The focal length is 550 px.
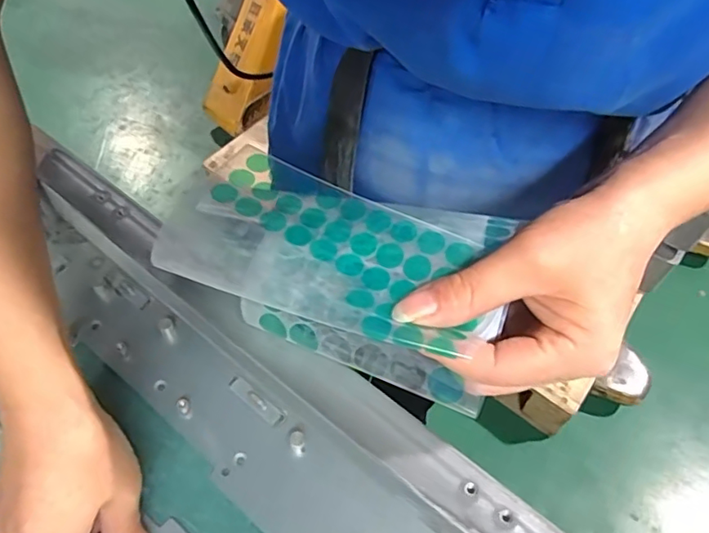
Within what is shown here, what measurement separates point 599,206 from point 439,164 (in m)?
0.179

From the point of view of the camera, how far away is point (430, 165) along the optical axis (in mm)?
384

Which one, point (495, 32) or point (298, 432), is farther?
point (298, 432)

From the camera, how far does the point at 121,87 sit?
1618mm

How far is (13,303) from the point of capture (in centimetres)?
24.9

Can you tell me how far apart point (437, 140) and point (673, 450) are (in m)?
1.071

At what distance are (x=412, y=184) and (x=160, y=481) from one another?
0.252m

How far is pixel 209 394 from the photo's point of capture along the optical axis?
1.167 ft

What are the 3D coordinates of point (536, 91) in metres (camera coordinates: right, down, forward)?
(0.089, -0.086, 0.272)

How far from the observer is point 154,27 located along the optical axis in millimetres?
1710

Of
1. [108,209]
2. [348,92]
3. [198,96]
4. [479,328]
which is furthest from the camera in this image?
[198,96]

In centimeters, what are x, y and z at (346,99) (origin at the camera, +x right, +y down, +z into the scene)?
(-0.5, -11.7, 38.7)

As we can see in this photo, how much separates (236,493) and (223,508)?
10mm

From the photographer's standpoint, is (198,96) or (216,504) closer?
(216,504)

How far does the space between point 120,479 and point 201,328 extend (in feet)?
0.283

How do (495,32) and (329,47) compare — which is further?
(329,47)

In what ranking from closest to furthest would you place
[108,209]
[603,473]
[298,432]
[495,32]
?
[495,32]
[108,209]
[298,432]
[603,473]

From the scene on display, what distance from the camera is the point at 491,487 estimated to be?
0.743ft

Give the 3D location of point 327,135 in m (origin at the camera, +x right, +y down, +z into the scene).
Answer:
(-0.020, -0.097, 0.412)

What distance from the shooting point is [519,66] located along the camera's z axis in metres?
0.255

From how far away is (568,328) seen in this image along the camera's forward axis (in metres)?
0.200

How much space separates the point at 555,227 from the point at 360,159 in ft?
0.721

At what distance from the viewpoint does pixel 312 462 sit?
1.096 feet
